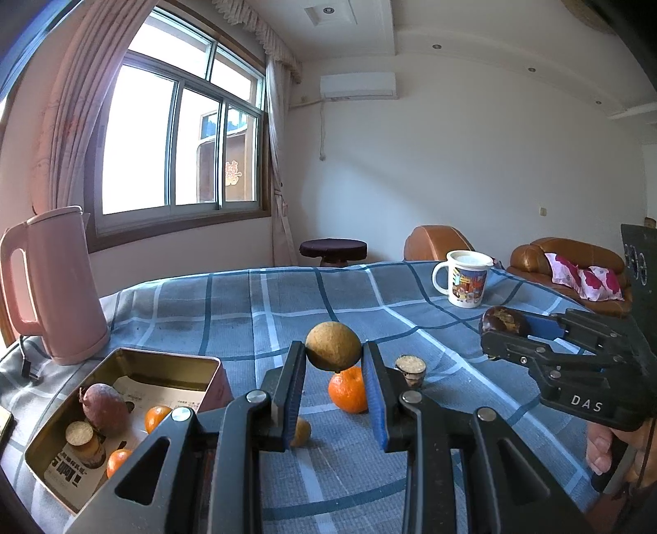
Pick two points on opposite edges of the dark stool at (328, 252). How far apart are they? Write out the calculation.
Real size ≈ 59.3 cm
Endpoints: (299, 252), (366, 252)
Size in pixels = 366 - 299 = 67 px
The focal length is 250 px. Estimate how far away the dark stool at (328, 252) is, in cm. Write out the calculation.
Distance = focal length × real size / size in pixels = 250 × 59.3 / 67 = 221.3 cm
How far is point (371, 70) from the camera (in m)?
1.984
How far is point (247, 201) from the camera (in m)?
2.132
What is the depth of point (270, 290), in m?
0.438
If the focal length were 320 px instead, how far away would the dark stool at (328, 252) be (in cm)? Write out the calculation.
Distance = focal length × real size / size in pixels = 320 × 59.3 / 67 = 283.2 cm
